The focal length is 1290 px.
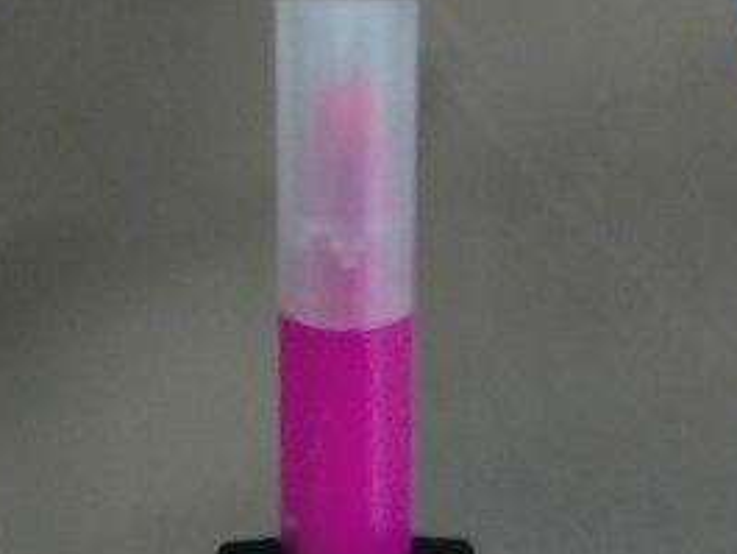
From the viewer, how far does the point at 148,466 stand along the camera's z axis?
0.225 meters

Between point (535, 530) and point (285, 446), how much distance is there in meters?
0.099

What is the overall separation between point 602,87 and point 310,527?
0.101 m

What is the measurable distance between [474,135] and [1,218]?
8.0 cm

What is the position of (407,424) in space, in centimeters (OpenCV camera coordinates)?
(0.4, 1.7, 15.3)

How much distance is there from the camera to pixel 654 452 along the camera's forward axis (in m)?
0.240

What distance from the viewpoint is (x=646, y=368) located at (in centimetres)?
23.5

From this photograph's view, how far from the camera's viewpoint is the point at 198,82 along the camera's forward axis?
0.677 ft

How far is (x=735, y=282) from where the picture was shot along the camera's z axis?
9.14 inches

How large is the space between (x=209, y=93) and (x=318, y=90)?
0.068 metres

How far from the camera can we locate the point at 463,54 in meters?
0.212

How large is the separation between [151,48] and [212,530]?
0.086 meters

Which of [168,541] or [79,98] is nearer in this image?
[79,98]

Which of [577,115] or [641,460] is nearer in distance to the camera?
[577,115]

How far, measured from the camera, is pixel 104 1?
20.0 centimetres

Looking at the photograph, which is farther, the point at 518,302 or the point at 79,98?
the point at 518,302

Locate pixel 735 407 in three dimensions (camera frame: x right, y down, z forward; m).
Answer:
(0.065, 0.023, 0.240)

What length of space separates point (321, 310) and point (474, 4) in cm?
8.3

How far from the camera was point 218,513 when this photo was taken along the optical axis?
23.0 centimetres

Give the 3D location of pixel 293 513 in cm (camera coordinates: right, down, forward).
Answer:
(-0.9, 2.7, 15.2)

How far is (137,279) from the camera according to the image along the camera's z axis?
0.705 feet
